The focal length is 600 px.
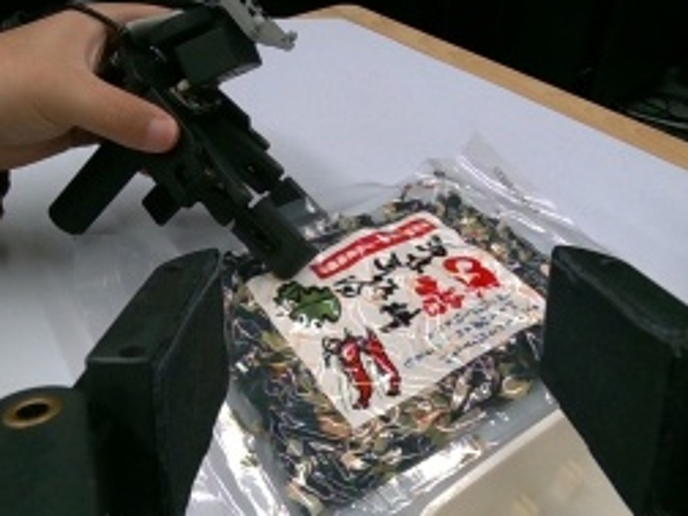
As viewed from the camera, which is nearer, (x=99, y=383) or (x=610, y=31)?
(x=99, y=383)

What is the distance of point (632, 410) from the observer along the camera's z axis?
77mm

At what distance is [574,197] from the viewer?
388 mm

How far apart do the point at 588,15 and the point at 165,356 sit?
168.1 cm

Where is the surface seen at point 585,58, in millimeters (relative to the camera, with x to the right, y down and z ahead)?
(654, -540, 1601)

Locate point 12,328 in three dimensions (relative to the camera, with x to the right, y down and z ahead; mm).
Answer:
(-170, 36, 301)

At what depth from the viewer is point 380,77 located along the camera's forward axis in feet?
1.742

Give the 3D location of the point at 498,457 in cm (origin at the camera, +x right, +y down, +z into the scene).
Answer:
(4.9, 6.3, 18.8)

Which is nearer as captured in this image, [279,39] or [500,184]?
[279,39]

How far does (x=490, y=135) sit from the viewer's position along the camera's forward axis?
1.479 ft

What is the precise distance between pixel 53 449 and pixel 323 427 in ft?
0.634

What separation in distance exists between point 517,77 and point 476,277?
332mm

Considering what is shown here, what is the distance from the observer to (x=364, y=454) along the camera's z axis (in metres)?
0.238

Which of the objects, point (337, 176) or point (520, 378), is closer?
point (520, 378)

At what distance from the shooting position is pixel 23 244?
0.351 meters

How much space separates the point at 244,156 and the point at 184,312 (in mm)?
263

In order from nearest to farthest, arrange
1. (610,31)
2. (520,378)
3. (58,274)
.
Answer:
(520,378)
(58,274)
(610,31)

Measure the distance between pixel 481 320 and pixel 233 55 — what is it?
174 mm

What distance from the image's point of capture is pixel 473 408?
25.4 cm

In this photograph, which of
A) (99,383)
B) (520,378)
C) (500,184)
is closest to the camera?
(99,383)

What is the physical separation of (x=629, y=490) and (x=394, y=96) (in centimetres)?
45.3

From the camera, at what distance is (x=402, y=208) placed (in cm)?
35.2

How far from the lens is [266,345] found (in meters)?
0.274
